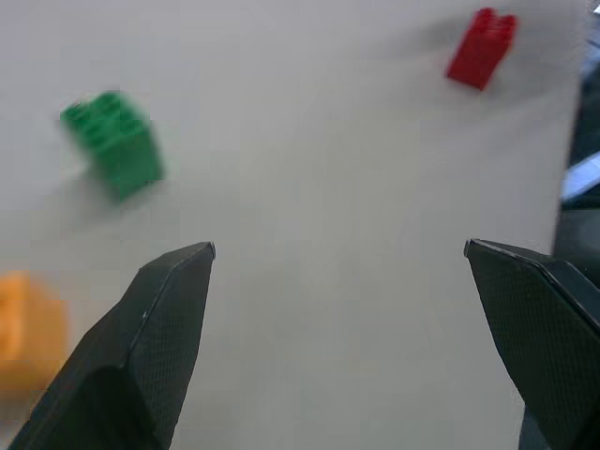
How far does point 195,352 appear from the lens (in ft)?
0.278

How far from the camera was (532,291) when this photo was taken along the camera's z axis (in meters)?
0.074

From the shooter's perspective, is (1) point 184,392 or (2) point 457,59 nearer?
(1) point 184,392

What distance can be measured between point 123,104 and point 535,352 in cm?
18.0

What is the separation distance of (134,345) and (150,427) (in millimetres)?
16

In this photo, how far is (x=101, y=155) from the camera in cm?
15.8

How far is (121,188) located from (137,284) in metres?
0.125

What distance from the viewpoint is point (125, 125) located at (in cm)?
16.4

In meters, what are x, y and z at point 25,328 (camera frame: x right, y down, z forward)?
(-0.092, 0.034, 0.122)

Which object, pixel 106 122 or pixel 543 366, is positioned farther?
pixel 106 122

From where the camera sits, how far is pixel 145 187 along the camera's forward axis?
0.190 metres

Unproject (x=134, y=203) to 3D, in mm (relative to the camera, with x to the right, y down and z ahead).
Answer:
(-84, -12, 188)

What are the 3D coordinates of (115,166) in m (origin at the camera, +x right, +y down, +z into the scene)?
(-0.084, -0.028, 0.168)

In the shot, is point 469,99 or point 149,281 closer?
point 149,281

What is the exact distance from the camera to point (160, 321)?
0.066 meters

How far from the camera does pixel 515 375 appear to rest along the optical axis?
0.260 feet

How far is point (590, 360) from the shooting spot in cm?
6.0

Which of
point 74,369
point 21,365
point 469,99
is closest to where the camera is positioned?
point 74,369

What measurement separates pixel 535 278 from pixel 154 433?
0.077 metres

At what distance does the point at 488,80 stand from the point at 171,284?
27.5 centimetres

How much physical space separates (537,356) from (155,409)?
0.240 ft

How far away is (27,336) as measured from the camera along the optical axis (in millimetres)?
122

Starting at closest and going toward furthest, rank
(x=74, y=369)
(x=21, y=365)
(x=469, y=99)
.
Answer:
(x=74, y=369) < (x=21, y=365) < (x=469, y=99)
